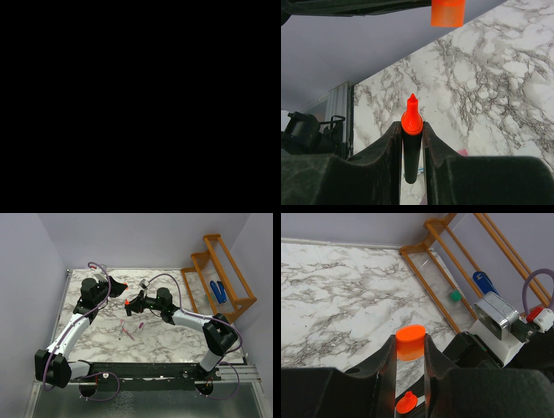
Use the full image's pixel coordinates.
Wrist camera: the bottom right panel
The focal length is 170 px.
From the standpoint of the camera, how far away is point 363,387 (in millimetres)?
53

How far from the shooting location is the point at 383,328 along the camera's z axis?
487mm

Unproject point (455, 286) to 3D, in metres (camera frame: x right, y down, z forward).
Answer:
(0.170, -0.145, 0.783)

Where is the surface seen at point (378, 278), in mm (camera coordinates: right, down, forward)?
(-137, -132, 565)

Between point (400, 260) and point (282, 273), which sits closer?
point (282, 273)

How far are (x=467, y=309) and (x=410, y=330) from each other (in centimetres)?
67.8

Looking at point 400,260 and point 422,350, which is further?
point 400,260

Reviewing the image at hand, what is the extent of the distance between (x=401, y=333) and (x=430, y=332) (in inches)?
17.80

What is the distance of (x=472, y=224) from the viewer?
2.467ft

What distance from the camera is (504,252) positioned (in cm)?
52.3

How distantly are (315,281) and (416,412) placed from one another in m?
0.416

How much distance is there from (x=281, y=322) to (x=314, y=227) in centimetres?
28.4

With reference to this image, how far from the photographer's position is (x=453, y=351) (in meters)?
0.206

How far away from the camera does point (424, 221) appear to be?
0.656 metres

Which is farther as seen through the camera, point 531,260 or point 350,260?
point 531,260

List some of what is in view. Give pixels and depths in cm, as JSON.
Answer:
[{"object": "bright orange cap", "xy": [411, 341], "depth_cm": 13.4}]

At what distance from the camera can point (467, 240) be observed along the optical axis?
2.582ft

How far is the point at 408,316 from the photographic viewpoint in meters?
0.563
